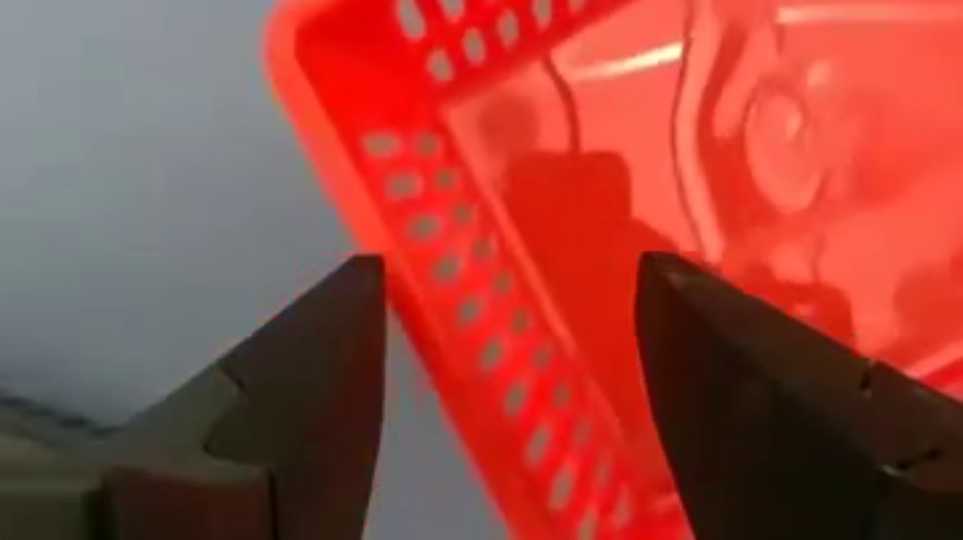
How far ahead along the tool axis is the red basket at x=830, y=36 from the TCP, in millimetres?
70 mm
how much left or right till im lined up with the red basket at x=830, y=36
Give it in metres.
0.069 m right
